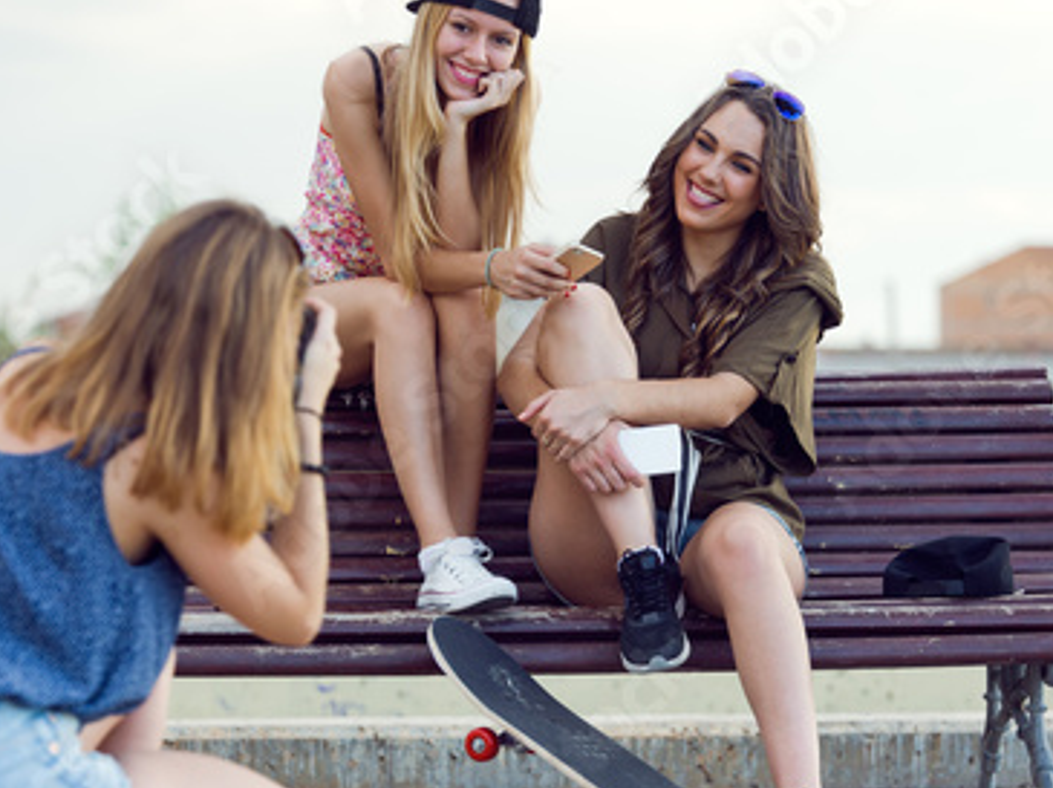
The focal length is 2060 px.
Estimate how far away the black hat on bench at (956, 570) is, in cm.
421.5
